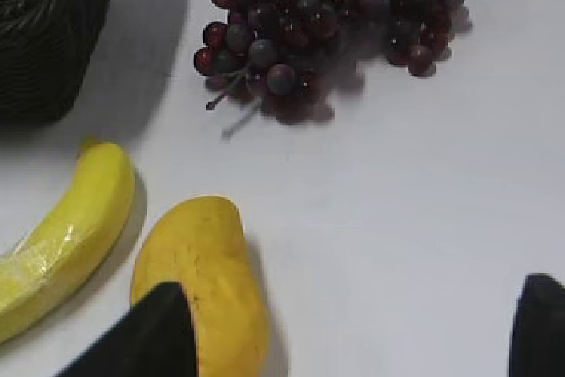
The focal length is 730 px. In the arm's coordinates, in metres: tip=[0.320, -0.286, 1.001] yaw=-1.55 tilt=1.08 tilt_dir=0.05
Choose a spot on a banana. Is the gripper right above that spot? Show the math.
Banana: at (11, 273)
Spot straight below the gripper: below the picture
Error right in the picture ≈ -0.163 m
Error up in the picture ≈ 0.123 m
Picture right, in the arm's axes = (cos(yaw), sin(yaw)) = (cos(-1.55), sin(-1.55)) = (0.021, -1.000)
Picture up, in the arm's axes = (-sin(yaw), cos(yaw)) = (1.000, 0.021)
Move = error right × picture right + error up × picture up = -0.163 × (0.021, -1.000) + 0.123 × (1.000, 0.021) = (0.120, 0.166) m
New position = tip + move = (0.320, -0.286) + (0.120, 0.166) = (0.440, -0.120) m
Length of the move = √(0.120² + 0.166²) = 0.205 m
Lined up (within 0.02 m)? 0.205 ≥ 0.02, so no
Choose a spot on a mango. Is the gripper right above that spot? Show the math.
Mango: at (208, 299)
Spot straight below the gripper: below the picture
Error right in the picture ≈ -0.068 m
Error up in the picture ≈ 0.098 m
Picture right, in the arm's axes = (cos(yaw), sin(yaw)) = (cos(-1.55), sin(-1.55)) = (0.021, -1.000)
Picture up, in the arm's axes = (-sin(yaw), cos(yaw)) = (1.000, 0.021)
Move = error right × picture right + error up × picture up = -0.068 × (0.021, -1.000) + 0.098 × (1.000, 0.021) = (0.097, 0.070) m
New position = tip + move = (0.320, -0.286) + (0.097, 0.070) = (0.417, -0.216) m
Length of the move = √(0.097² + 0.070²) = 0.120 m
Lined up (within 0.02 m)? 0.120 ≥ 0.02, so no
